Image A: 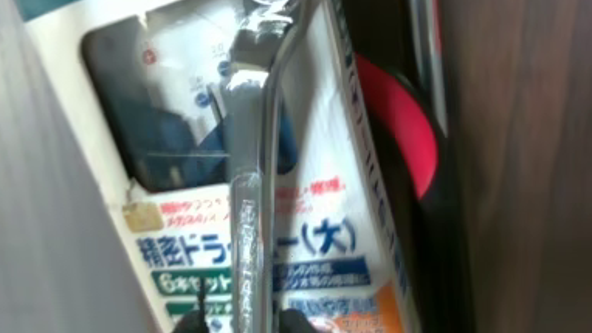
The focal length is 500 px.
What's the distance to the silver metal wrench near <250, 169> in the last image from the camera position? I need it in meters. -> About 0.111 m from the camera.
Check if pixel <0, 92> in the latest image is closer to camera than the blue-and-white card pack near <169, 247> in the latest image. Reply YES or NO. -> NO
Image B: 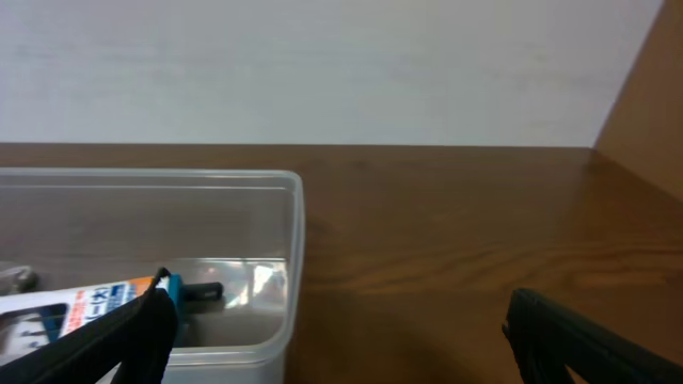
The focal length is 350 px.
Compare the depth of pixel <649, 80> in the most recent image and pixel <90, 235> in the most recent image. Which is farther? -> Pixel <649, 80> in the most recent image.
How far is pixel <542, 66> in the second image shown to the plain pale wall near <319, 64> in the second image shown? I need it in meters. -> Straight line: 0.374 m.
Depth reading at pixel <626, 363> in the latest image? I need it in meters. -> Approximately 0.060 m.
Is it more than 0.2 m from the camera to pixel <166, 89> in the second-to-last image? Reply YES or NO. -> NO
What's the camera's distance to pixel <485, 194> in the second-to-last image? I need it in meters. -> 0.169 m, roughly.
